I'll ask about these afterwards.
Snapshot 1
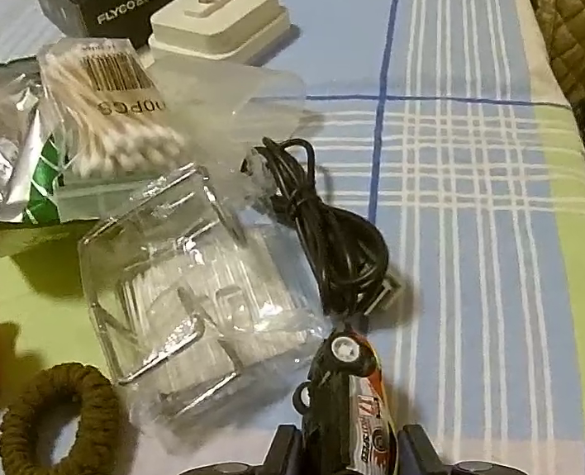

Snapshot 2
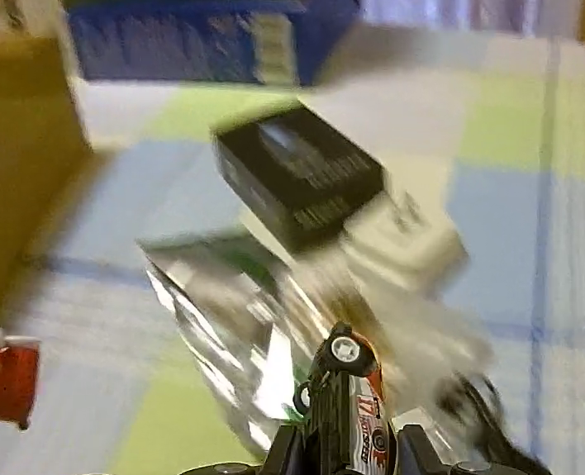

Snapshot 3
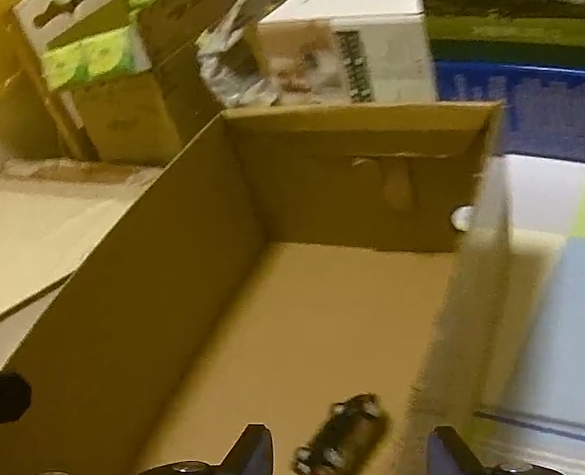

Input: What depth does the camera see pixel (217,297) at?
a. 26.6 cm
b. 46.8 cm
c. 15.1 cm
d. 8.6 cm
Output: b
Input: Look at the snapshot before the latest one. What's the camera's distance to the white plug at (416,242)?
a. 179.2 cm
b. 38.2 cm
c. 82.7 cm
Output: b
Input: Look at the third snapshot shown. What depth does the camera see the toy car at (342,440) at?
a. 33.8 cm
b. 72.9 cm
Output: a
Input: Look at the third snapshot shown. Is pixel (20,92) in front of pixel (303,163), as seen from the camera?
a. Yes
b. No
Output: b
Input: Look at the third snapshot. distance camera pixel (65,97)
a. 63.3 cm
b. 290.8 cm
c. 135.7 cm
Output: c
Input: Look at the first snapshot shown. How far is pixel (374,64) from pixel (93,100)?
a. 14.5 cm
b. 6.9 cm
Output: a
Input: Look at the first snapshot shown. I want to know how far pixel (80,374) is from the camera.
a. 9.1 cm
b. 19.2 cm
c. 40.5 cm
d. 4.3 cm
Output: b
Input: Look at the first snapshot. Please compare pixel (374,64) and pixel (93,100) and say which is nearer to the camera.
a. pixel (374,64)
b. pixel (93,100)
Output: b
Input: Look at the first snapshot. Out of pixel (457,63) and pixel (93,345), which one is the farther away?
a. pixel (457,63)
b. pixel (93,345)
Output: a
